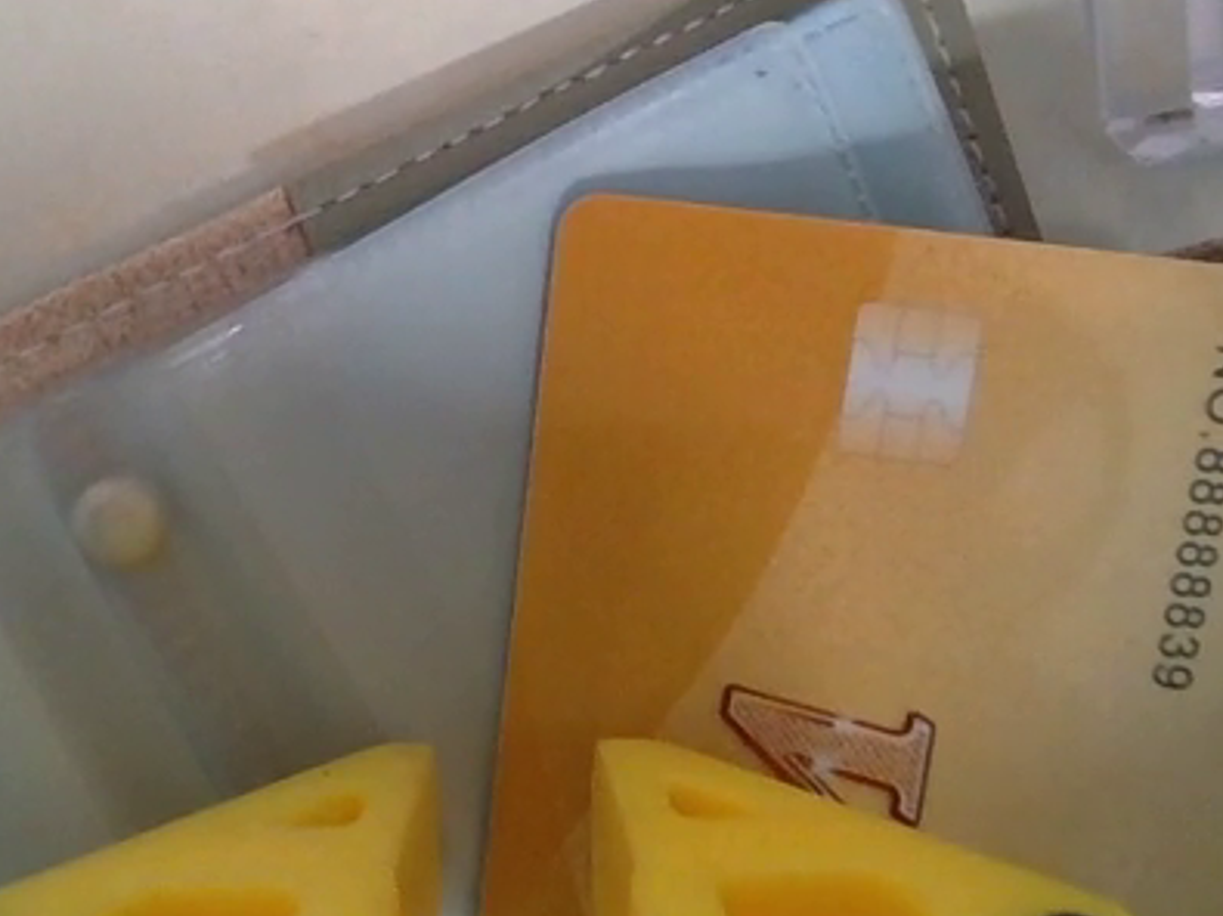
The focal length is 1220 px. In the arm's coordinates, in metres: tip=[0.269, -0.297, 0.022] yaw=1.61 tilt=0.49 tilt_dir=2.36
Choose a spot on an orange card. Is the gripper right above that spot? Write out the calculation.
Orange card: pixel (865, 540)
Going straight down, the gripper lands at: (514, 800)
Error right in the picture ≈ 0.022 m
Error up in the picture ≈ 0.021 m
Picture right, in the arm's axes = (cos(yaw), sin(yaw)) = (cos(1.61), sin(1.61)) = (-0.039, 0.999)
Picture up, in the arm's axes = (-sin(yaw), cos(yaw)) = (-0.999, -0.039)
Move = error right × picture right + error up × picture up = 0.022 × (-0.039, 0.999) + 0.021 × (-0.999, -0.039) = (-0.022, 0.021) m
Target = tip + move = (0.269, -0.297) + (-0.022, 0.021) = (0.247, -0.276) m
Distance to move = √((-0.022)² + 0.021²) = 0.030 m
Lined up (within 0.02 m)? 0.030 ≥ 0.02, so no
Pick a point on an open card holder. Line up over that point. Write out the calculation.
Open card holder: pixel (280, 447)
Going straight down, the gripper lands at: (514, 800)
Error right in the picture ≈ -0.016 m
Error up in the picture ≈ 0.028 m
Picture right, in the arm's axes = (cos(yaw), sin(yaw)) = (cos(1.61), sin(1.61)) = (-0.039, 0.999)
Picture up, in the arm's axes = (-sin(yaw), cos(yaw)) = (-0.999, -0.039)
Move = error right × picture right + error up × picture up = -0.016 × (-0.039, 0.999) + 0.028 × (-0.999, -0.039) = (-0.027, -0.017) m
Target = tip + move = (0.269, -0.297) + (-0.027, -0.017) = (0.242, -0.314) m
Distance to move = √((-0.027)² + (-0.017)²) = 0.032 m
Lined up before moving (within 0.02 m)? 0.032 ≥ 0.02, so no
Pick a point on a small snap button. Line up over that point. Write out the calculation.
Small snap button: pixel (125, 518)
Going straight down, the gripper lands at: (514, 800)
Error right in the picture ≈ -0.027 m
Error up in the picture ≈ 0.023 m
Picture right, in the arm's axes = (cos(yaw), sin(yaw)) = (cos(1.61), sin(1.61)) = (-0.039, 0.999)
Picture up, in the arm's axes = (-sin(yaw), cos(yaw)) = (-0.999, -0.039)
Move = error right × picture right + error up × picture up = -0.027 × (-0.039, 0.999) + 0.023 × (-0.999, -0.039) = (-0.022, -0.028) m
Target = tip + move = (0.269, -0.297) + (-0.022, -0.028) = (0.247, -0.325) m
Distance to move = √((-0.022)² + (-0.028)²) = 0.036 m
Lined up before moving (within 0.02 m)? 0.036 ≥ 0.02, so no
